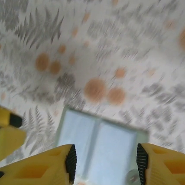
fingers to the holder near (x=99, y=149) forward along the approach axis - 0.129 m
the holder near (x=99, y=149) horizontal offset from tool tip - Left 0.008 m
